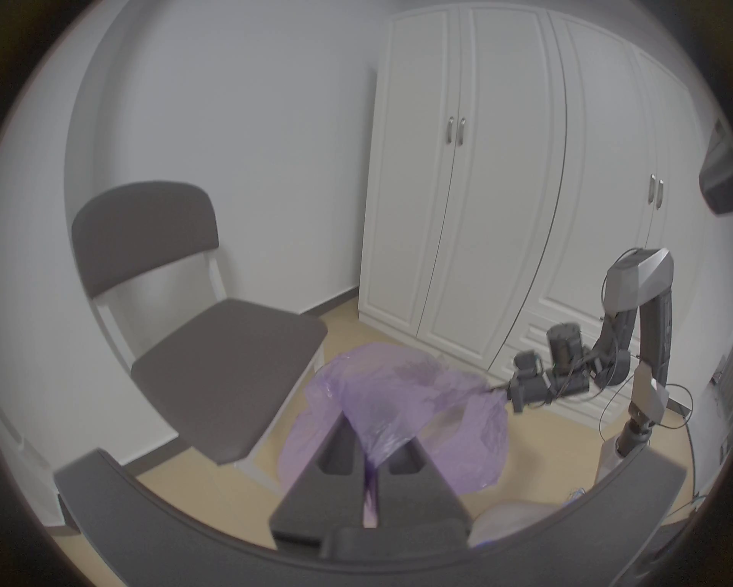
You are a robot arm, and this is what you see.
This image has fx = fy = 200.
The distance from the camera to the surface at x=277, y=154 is 67.7cm.
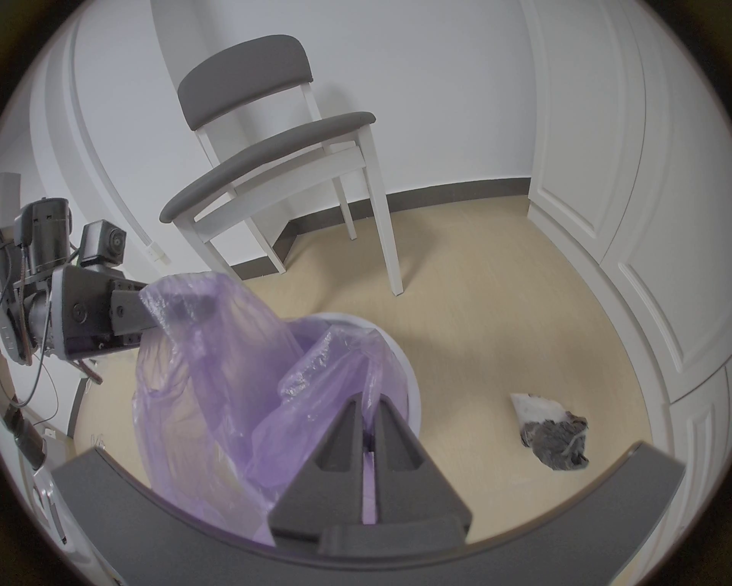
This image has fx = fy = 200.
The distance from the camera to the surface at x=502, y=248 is 55.7cm.
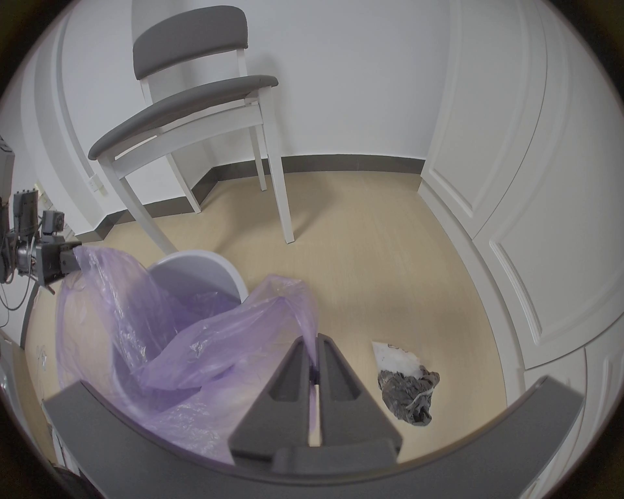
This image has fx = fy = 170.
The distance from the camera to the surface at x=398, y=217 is 58.8cm.
